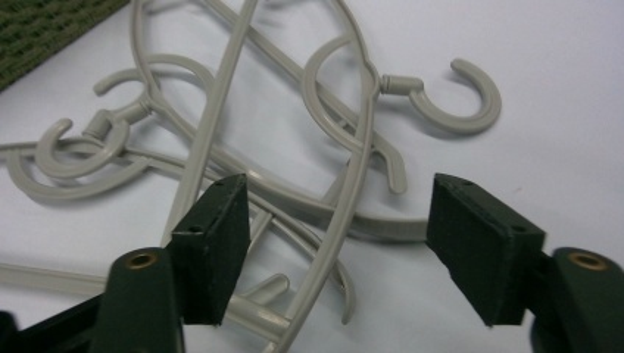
<question>how far away is the point at (258, 21) from the camera in this shot
Roughly is fine.</question>
<answer>30 centimeters</answer>
<question>how far away is the point at (505, 84) from the camera in this shot
Roughly is fine.</question>
<answer>22 centimeters</answer>
<question>how far away is the point at (421, 31) from the camera in this shot
Roughly is fine.</question>
<answer>26 centimeters</answer>
<question>how far away is the point at (614, 100) from the camera in this shot
Roughly is fine.</question>
<answer>20 centimeters</answer>
<question>how far away is the point at (270, 237) from the camera in this shot
Roughly is fine.</question>
<answer>19 centimeters</answer>
<question>how far away is the point at (462, 99) from the camera in this shot
Roughly is fine.</question>
<answer>22 centimeters</answer>
<question>need distance the point at (270, 237) to the point at (462, 99)
Roughly is fine.</question>
<answer>16 centimeters</answer>
<question>What is the depth value of the point at (577, 175)? Roughly is fine.</question>
<answer>18 centimeters</answer>
